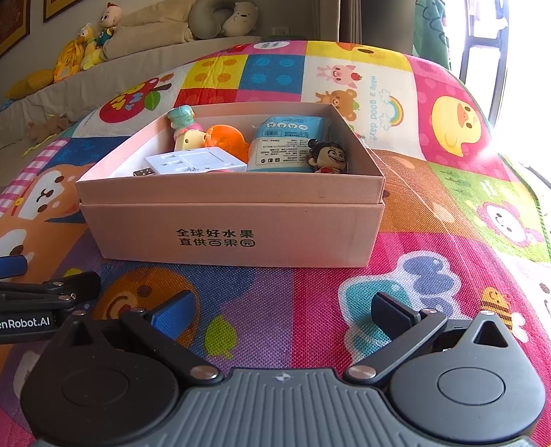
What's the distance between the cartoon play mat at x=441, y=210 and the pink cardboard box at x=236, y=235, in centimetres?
20.7
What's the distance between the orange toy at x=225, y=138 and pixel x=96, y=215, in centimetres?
14.5
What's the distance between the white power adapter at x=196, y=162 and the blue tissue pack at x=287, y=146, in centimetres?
8.3
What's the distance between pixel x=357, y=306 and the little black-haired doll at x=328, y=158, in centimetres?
12.0
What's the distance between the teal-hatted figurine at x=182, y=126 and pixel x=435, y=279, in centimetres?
28.4
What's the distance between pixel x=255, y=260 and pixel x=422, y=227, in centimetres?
14.7
